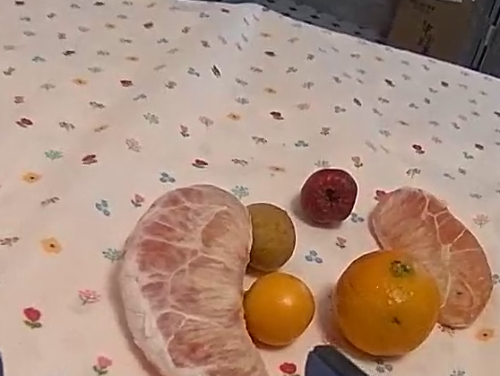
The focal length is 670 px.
Which item is narrower across in real life, the small orange fruit near (385, 298) or the red fruit near (331, 193)? Answer in JSON.
Answer:
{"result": "red fruit"}
In this photo, which way must the small orange fruit near (385, 298) travel vertically to reach the red fruit near (331, 193): up or down? Answer in JSON.
Answer:
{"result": "up"}
